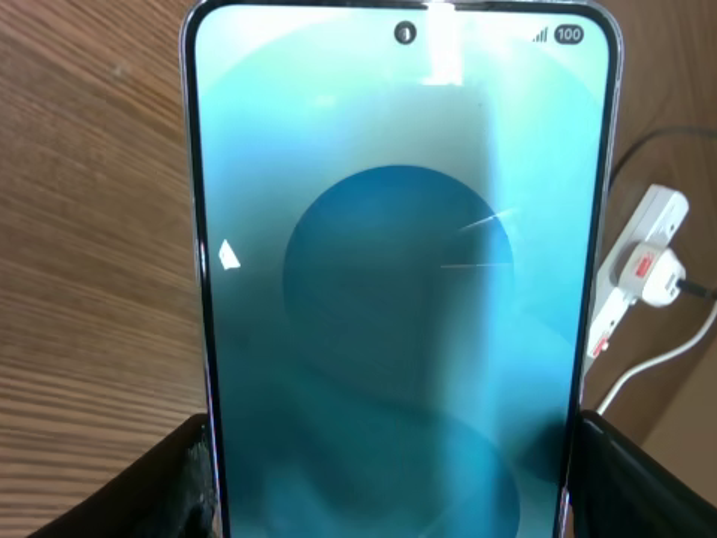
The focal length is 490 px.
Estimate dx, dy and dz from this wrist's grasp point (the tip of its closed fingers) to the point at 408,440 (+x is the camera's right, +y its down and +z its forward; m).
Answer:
(0.004, 0.000, 0.001)

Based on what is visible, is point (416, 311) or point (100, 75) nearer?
point (416, 311)

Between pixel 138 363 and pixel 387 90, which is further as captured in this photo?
pixel 138 363

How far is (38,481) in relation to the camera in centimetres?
25.0

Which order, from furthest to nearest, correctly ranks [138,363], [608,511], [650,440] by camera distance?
[650,440]
[138,363]
[608,511]

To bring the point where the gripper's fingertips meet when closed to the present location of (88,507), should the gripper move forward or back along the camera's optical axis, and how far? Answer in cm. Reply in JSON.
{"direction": "back", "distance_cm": 3.3}

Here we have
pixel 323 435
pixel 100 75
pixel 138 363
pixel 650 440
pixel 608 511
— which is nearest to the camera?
pixel 608 511

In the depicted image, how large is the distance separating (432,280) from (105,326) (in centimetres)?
19.9

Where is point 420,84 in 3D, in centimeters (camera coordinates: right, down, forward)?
(1.1, -3.1, 8.2)

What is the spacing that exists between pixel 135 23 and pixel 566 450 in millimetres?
210

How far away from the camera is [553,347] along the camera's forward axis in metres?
0.090

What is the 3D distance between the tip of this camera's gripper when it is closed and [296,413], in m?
0.019

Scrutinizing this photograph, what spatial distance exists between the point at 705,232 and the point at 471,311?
23.62 inches

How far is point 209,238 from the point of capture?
8.8cm

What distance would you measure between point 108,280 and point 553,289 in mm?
205

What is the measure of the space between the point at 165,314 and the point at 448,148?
203 mm

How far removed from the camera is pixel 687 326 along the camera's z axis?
629 mm

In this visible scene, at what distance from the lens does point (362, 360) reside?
93 millimetres

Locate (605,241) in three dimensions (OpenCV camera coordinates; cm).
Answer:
(23.1, -2.6, 43.5)

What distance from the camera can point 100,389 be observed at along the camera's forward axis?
0.247m

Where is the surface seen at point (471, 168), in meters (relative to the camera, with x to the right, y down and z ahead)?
(0.020, -0.018, 0.085)

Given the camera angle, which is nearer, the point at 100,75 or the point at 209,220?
the point at 209,220

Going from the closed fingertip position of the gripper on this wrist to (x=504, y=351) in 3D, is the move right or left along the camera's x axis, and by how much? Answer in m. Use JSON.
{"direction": "right", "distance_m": 0.022}

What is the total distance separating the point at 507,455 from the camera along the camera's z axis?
9.6 cm

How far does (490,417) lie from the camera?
0.094m

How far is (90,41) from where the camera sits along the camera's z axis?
19.0cm

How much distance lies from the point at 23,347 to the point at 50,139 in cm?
9.2
